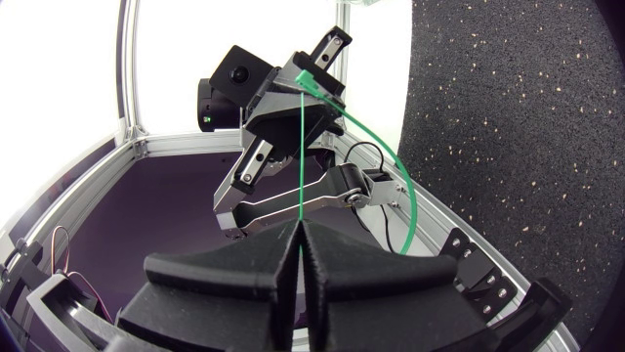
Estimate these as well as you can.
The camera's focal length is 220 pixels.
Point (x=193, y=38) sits 58.8 centimeters from the camera.
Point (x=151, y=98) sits 62.6 centimeters from the camera.
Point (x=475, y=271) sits 20.3 centimeters from the camera.
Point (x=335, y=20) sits 65.4 centimeters from the camera.
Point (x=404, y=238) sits 46.1 centimeters from the camera.
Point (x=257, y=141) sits 18.2 centimeters from the camera.
